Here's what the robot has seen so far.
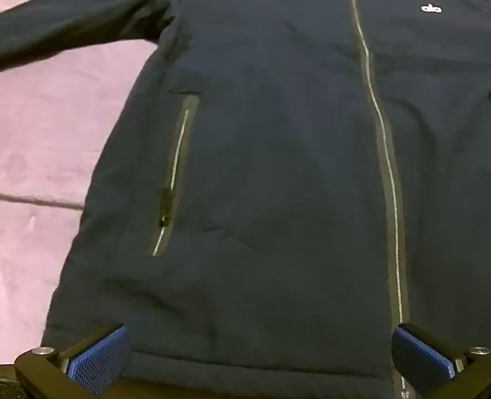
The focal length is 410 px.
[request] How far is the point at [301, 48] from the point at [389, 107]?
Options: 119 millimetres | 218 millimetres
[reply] 119 millimetres
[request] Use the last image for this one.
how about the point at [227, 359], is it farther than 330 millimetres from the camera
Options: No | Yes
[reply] No
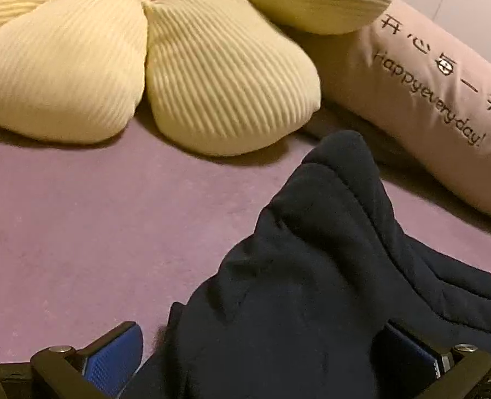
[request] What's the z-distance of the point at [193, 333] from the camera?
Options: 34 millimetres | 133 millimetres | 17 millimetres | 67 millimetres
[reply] 133 millimetres
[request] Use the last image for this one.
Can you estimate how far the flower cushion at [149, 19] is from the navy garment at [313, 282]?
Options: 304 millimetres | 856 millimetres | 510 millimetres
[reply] 304 millimetres
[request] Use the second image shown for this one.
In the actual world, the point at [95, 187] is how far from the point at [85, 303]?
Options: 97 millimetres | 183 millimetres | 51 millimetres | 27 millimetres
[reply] 97 millimetres
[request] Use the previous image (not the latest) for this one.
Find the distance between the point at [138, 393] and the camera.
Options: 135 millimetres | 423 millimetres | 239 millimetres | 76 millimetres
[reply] 239 millimetres
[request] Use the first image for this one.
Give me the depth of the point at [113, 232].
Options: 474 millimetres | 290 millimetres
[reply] 290 millimetres
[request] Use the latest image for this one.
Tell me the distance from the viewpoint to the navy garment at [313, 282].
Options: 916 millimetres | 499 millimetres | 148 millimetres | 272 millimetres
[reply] 148 millimetres
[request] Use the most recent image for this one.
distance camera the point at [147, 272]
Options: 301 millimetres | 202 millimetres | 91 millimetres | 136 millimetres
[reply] 202 millimetres
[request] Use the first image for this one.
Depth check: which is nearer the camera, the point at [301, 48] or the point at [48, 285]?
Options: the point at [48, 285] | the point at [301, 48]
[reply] the point at [48, 285]
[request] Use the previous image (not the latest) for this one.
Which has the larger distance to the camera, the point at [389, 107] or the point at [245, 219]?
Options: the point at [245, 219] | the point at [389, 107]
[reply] the point at [389, 107]
